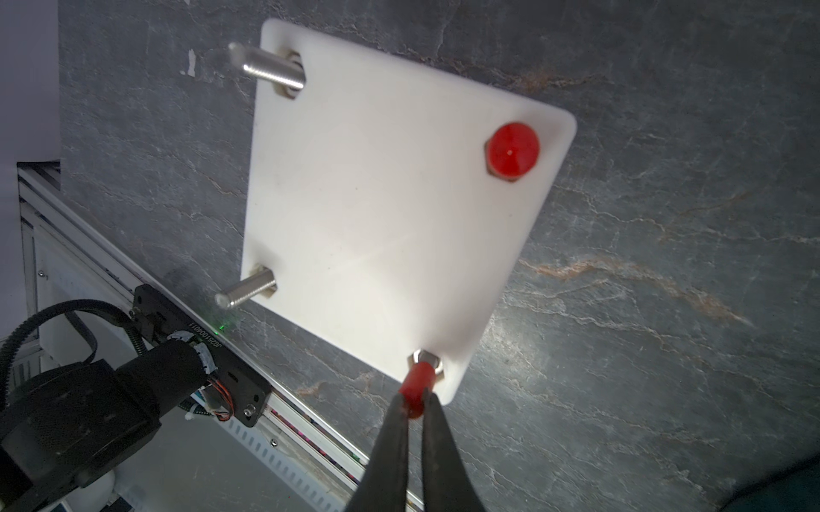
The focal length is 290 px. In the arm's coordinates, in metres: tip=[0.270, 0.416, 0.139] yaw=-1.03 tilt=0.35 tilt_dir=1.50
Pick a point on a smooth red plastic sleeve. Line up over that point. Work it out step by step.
Smooth red plastic sleeve: pixel (419, 377)
Where the gripper would land: (415, 408)
Gap right in the picture ≈ -0.001 m
Gap up in the picture ≈ 0.006 m
Picture right, in the arm's axes = (cos(yaw), sin(yaw)) = (cos(-1.03), sin(-1.03)) = (0.515, -0.857)
Picture up, in the arm's axes = (-sin(yaw), cos(yaw)) = (0.857, 0.515)
Move = gap right · picture right + gap up · picture up = -0.001 · (0.515, -0.857) + 0.006 · (0.857, 0.515) = (0.005, 0.004) m
Goal = tip + move = (0.270, 0.416) + (0.005, 0.004) = (0.275, 0.420) m
Length of the move = √(0.005² + 0.004²) = 0.006 m
Lined up already (within 0.02 m)? 0.006 < 0.02, so yes
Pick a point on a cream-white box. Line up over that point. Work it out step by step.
Cream-white box: pixel (377, 200)
Where the gripper would land: (415, 408)
Gap right in the picture ≈ -0.019 m
Gap up in the picture ≈ 0.064 m
Picture right, in the arm's axes = (cos(yaw), sin(yaw)) = (cos(-1.03), sin(-1.03)) = (0.515, -0.857)
Picture up, in the arm's axes = (-sin(yaw), cos(yaw)) = (0.857, 0.515)
Move = gap right · picture right + gap up · picture up = -0.019 · (0.515, -0.857) + 0.064 · (0.857, 0.515) = (0.045, 0.049) m
Goal = tip + move = (0.270, 0.416) + (0.045, 0.049) = (0.315, 0.465) m
Length of the move = √(0.045² + 0.049²) = 0.067 m
Lined up already (within 0.02 m)? 0.067 ≥ 0.02, so no
